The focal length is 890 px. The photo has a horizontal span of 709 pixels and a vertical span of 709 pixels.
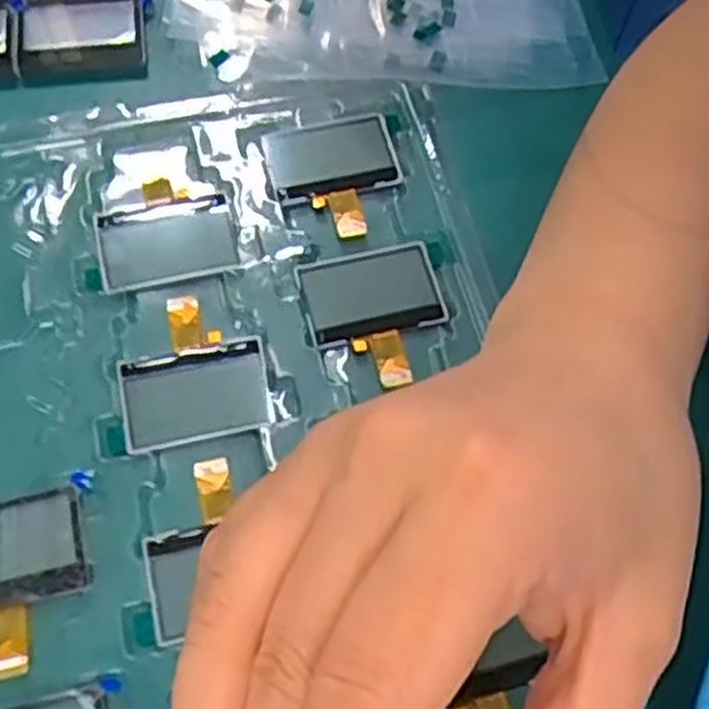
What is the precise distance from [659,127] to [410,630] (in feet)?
0.60

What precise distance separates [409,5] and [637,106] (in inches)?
4.76

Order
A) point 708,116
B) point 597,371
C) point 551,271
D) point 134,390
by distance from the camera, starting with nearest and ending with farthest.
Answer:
1. point 597,371
2. point 551,271
3. point 708,116
4. point 134,390

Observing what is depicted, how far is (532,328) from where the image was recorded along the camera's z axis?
0.694 feet

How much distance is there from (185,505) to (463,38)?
0.21 metres

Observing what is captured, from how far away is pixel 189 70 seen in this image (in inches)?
13.11

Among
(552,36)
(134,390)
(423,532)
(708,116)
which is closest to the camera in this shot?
(423,532)

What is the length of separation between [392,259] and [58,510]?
5.25 inches

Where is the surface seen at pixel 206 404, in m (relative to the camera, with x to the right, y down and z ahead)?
(-0.047, 0.015, 0.283)

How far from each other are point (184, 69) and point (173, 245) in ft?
0.26

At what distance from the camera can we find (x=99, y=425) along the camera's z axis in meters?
0.28

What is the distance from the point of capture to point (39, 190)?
30.6 cm

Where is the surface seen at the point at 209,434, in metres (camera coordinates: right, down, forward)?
(-0.045, 0.024, 0.280)

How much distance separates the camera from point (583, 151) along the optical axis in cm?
26.9

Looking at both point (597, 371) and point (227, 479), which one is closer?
point (597, 371)

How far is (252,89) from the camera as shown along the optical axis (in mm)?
327

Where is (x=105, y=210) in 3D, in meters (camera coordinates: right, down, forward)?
(-0.086, -0.050, 0.303)

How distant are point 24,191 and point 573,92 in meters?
0.21

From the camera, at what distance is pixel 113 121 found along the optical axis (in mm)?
316

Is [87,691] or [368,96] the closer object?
[87,691]

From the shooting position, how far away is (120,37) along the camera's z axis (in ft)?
1.08

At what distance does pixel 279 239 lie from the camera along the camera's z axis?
30.6cm

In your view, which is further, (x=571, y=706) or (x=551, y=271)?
(x=551, y=271)
